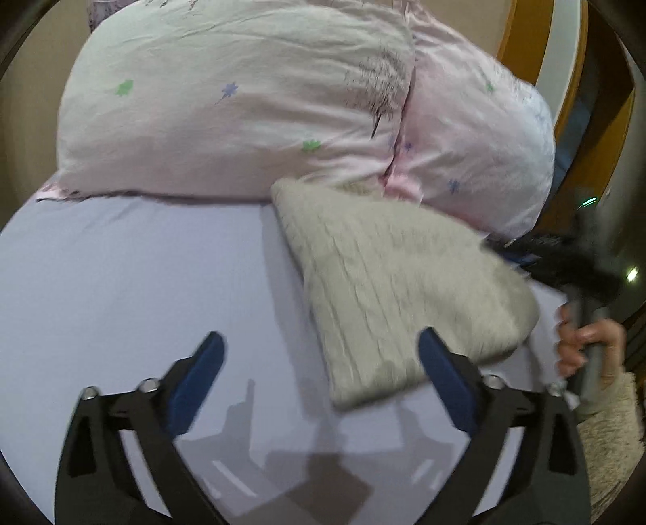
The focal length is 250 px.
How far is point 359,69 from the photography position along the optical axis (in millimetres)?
238

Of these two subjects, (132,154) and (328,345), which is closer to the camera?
(328,345)

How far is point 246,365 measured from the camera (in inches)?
5.99

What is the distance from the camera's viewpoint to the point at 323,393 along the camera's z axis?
0.494 ft

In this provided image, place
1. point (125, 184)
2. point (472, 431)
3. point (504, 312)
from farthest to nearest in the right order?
point (125, 184), point (504, 312), point (472, 431)

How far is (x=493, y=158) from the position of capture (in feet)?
1.025

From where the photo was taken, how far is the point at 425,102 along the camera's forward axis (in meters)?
0.301

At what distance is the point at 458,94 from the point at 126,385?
20.03 inches

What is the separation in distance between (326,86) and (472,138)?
23.6 centimetres

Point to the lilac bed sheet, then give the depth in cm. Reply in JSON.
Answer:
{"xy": [133, 278], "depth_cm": 17.2}

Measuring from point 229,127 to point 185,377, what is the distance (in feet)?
0.808

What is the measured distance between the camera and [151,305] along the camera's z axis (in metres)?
0.160

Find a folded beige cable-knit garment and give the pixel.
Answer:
(396, 278)

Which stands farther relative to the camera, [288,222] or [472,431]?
[288,222]

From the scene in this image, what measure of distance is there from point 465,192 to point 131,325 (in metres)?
0.462

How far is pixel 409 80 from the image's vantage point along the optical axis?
11.39 inches

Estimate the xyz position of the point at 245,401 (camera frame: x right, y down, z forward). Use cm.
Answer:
(-4.9, 8.6, 13.5)

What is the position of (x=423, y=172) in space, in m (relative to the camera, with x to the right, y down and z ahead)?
(0.153, -0.139, 0.339)

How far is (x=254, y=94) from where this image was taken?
0.215m
